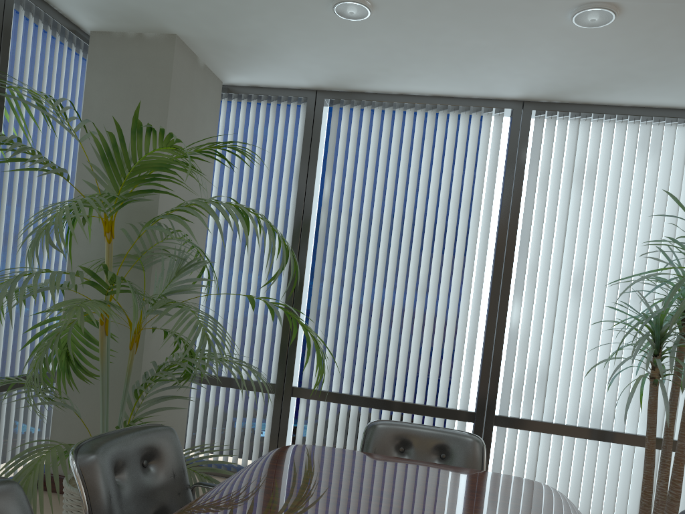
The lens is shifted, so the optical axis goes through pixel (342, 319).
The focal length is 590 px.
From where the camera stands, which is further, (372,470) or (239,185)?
(239,185)

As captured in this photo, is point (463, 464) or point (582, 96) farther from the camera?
point (582, 96)

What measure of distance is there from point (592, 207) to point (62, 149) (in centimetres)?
368

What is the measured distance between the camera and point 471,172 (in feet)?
14.3

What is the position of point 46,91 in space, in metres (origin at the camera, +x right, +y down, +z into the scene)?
(-1.91, -1.47, 3.80)

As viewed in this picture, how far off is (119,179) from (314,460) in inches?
66.2

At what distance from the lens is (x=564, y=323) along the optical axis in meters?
4.26

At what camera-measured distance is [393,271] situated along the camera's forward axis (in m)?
4.47

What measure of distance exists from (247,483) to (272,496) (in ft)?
0.53

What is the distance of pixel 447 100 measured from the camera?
169 inches

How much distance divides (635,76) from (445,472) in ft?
8.87

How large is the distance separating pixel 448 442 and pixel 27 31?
3.47 meters

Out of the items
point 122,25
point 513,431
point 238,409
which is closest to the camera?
point 122,25

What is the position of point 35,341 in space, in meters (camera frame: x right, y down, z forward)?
(-2.03, 0.14, 3.89)

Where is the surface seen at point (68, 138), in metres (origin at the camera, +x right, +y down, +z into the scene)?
(-1.89, -1.25, 4.07)

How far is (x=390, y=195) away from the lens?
448cm

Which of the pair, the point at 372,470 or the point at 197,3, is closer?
the point at 372,470

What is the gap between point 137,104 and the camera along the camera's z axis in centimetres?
379

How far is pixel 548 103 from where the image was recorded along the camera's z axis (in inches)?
164

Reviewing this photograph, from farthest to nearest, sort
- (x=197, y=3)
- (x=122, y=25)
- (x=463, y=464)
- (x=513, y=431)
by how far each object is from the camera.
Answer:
(x=513, y=431), (x=122, y=25), (x=197, y=3), (x=463, y=464)

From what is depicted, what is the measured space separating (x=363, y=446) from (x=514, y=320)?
1788 millimetres

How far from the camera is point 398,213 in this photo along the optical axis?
4470mm

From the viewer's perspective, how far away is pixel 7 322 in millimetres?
3707
